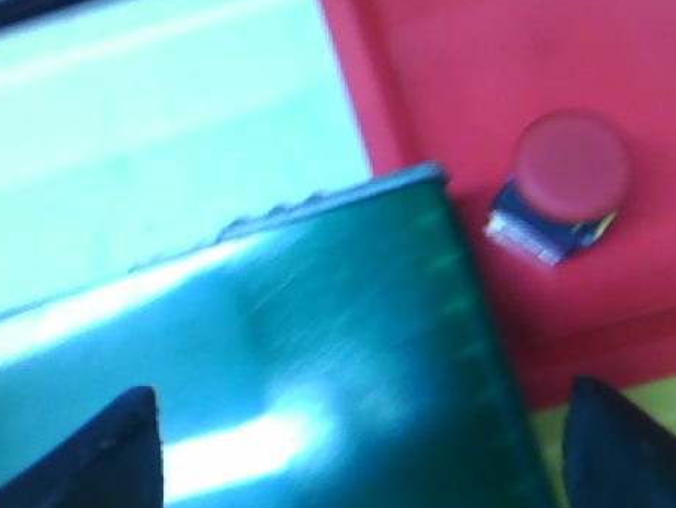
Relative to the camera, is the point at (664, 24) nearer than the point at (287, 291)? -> no
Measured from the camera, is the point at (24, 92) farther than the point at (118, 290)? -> yes
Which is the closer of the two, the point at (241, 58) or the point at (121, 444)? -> The closer one is the point at (121, 444).
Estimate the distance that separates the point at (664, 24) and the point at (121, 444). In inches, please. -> They're about 11.9 in apart.
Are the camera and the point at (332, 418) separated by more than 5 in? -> yes
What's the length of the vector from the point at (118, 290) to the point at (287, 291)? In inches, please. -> Around 2.2 in.
